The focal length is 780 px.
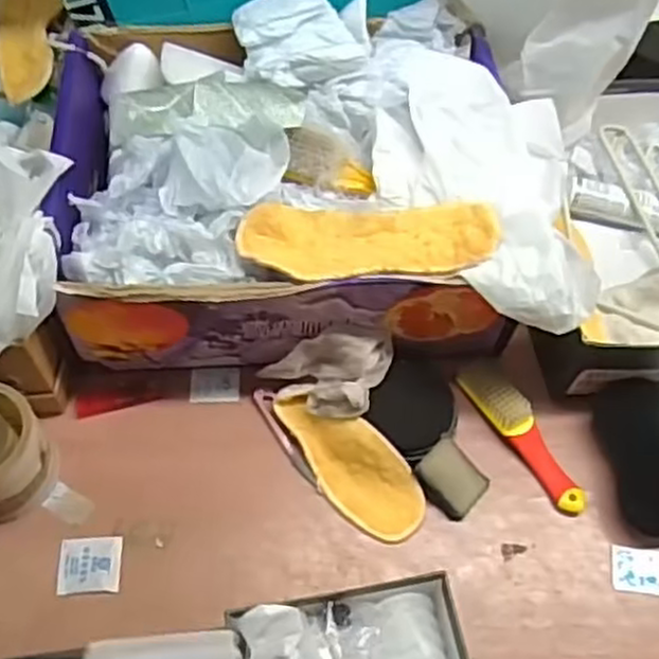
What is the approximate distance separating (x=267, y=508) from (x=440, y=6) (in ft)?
1.626

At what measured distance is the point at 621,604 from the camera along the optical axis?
2.057 ft

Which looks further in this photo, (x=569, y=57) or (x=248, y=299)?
(x=569, y=57)

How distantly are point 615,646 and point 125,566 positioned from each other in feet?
1.282

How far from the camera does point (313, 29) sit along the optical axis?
2.348ft

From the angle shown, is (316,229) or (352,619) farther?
(316,229)

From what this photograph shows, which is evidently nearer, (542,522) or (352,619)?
(352,619)

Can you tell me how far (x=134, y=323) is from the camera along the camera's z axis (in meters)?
0.656

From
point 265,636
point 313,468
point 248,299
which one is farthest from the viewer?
point 313,468

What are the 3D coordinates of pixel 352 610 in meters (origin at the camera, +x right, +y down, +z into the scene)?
(0.016, 0.195, 0.541)

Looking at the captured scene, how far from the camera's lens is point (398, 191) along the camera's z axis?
2.158 feet

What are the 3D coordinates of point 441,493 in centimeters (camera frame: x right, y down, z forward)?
(9.4, 13.8, 65.7)

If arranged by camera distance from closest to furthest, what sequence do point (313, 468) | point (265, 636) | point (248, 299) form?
1. point (265, 636)
2. point (248, 299)
3. point (313, 468)

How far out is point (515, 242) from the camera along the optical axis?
24.04 inches

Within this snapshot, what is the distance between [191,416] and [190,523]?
0.100 m

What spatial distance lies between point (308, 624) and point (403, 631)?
0.065m

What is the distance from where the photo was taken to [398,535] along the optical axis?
2.124ft

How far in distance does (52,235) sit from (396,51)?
35.1 cm

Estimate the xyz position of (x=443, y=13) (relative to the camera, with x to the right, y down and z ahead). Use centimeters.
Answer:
(10.9, -30.4, 75.6)

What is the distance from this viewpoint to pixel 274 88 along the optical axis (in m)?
0.686

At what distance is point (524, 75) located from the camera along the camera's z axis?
2.430 feet

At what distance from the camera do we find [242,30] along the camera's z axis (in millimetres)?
726

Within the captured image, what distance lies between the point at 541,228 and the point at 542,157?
0.072 metres
